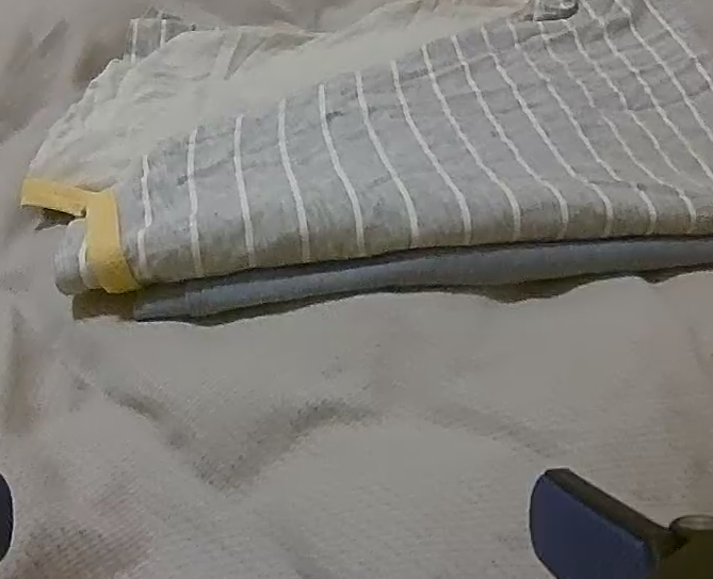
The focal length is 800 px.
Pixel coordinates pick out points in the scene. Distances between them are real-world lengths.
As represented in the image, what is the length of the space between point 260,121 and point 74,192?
0.085 m

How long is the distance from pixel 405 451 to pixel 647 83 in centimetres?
24.8

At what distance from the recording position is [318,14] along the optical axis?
19.18 inches

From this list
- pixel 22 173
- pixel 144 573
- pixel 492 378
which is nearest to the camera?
pixel 144 573

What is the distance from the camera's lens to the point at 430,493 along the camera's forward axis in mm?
208

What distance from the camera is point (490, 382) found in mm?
241

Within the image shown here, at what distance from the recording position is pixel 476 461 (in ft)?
0.707

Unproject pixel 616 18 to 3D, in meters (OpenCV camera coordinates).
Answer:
(0.146, -0.148, 0.404)

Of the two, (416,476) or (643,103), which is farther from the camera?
(643,103)

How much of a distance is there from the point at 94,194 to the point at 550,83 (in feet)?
0.709

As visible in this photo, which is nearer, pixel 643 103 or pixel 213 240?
pixel 213 240

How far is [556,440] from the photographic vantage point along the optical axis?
22.0 centimetres

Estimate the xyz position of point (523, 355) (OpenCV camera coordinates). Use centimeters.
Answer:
(5.4, 2.1, 25.0)

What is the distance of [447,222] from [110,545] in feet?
0.491

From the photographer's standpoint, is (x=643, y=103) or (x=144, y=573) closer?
(x=144, y=573)

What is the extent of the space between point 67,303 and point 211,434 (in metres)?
0.089

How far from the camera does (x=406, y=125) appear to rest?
32.7 centimetres

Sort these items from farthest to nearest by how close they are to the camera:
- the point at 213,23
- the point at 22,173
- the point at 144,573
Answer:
the point at 213,23
the point at 22,173
the point at 144,573

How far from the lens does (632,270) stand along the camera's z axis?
28.4 centimetres

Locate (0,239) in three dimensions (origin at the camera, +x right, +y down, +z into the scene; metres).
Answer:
(-0.149, -0.022, 0.309)

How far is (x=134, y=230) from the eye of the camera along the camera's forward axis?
10.41 inches

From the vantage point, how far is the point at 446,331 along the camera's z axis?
10.15 inches
